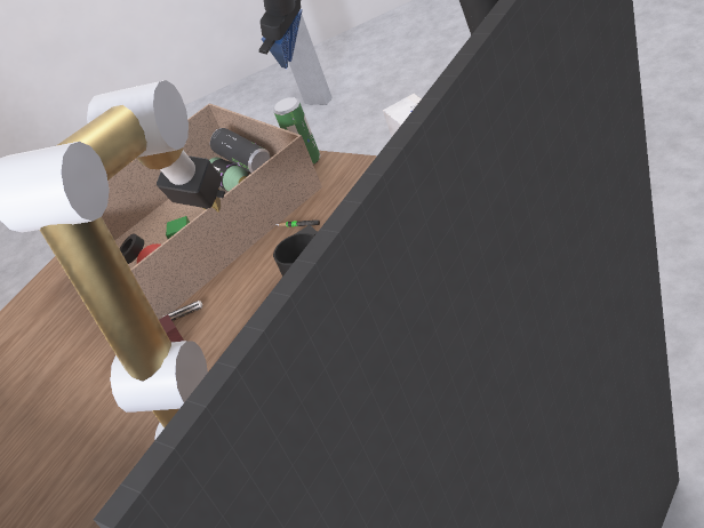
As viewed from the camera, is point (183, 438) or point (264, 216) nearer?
point (183, 438)

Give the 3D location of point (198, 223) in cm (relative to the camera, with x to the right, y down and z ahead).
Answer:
(-26.2, -6.9, 148.9)

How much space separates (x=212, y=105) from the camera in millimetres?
1771

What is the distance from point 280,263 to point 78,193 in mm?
420

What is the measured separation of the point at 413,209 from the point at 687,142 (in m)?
2.208

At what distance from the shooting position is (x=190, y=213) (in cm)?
172.2

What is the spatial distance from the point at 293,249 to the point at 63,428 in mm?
464

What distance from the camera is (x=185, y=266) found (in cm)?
150.0

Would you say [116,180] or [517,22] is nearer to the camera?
[517,22]

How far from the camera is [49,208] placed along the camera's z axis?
963 mm

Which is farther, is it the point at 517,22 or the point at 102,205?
the point at 102,205

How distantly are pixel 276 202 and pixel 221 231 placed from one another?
123 millimetres

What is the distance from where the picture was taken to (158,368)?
1.135 m

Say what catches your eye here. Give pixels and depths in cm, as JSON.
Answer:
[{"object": "can", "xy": [296, 124], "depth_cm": 165.3}]

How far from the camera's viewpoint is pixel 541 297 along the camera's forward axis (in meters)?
1.109

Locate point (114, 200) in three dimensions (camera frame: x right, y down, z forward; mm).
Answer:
(-464, -124, 1702)

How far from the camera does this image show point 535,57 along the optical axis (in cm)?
98.5

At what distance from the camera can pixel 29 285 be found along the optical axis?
1.711 metres
